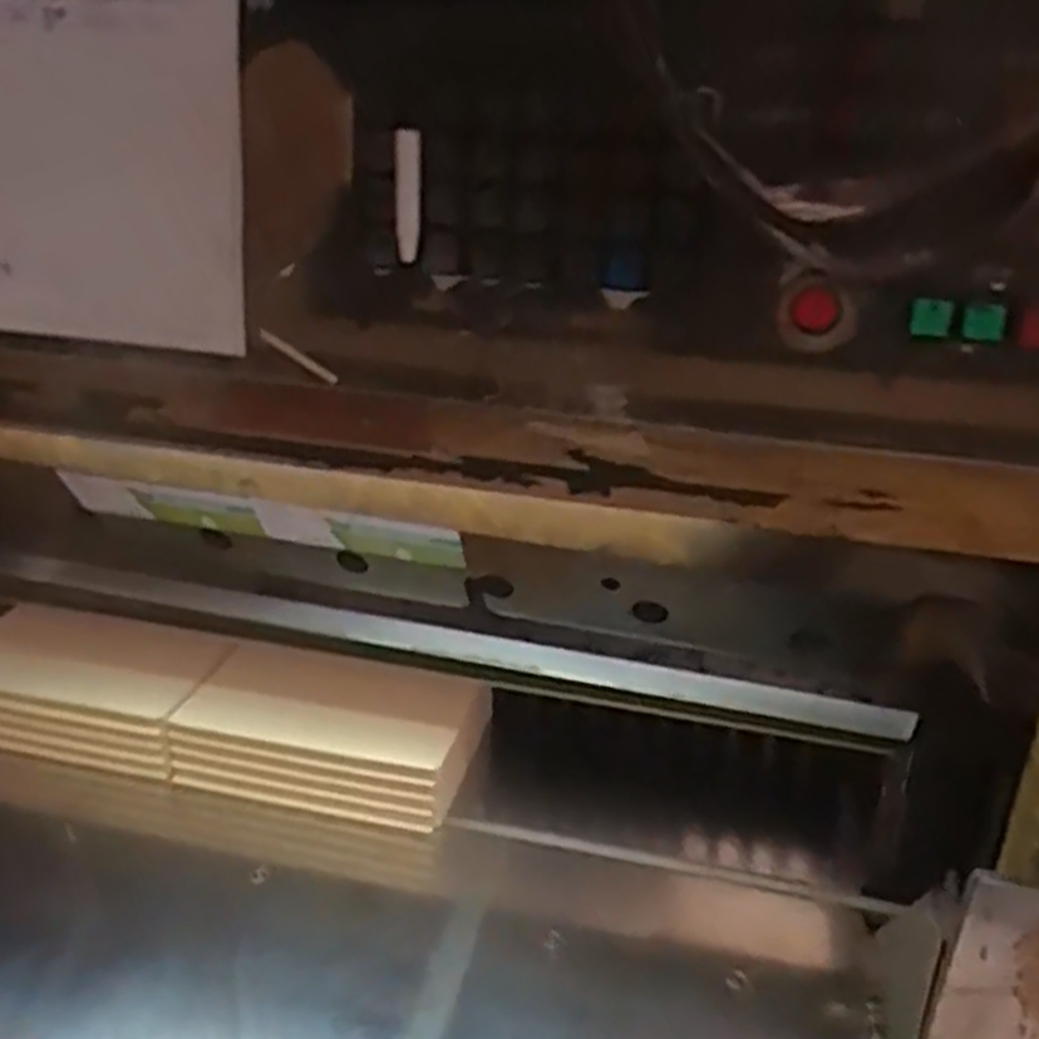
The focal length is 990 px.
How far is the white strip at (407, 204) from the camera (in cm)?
40.8
